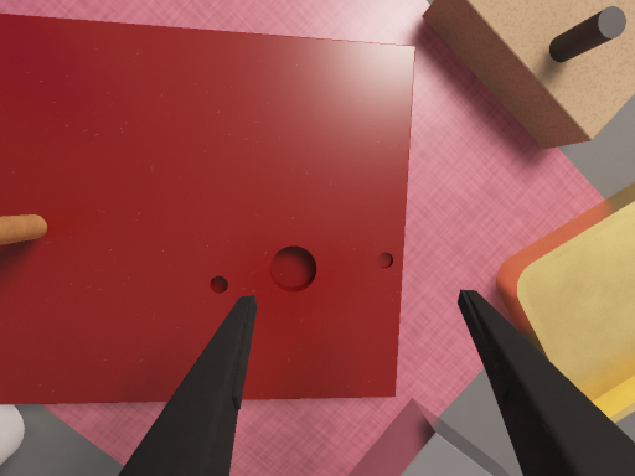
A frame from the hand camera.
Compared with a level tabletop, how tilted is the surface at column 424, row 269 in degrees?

about 0 deg

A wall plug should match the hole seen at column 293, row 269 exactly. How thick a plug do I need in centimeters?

about 2.4 centimeters

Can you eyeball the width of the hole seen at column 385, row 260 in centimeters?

about 0.9 centimeters

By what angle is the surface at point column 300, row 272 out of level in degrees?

about 0 deg

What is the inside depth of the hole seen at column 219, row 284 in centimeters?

about 0.9 centimeters

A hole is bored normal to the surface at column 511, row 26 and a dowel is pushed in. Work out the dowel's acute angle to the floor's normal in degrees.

about 0 deg

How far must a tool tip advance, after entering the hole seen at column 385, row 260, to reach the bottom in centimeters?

about 0.4 centimeters

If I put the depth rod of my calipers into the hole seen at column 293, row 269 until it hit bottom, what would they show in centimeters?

about 1.2 centimeters

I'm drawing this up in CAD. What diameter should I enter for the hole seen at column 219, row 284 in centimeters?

about 0.9 centimeters

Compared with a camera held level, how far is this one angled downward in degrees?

about 82 deg

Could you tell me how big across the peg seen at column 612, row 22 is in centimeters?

about 1.2 centimeters

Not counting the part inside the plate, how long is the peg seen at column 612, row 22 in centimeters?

about 2.8 centimeters

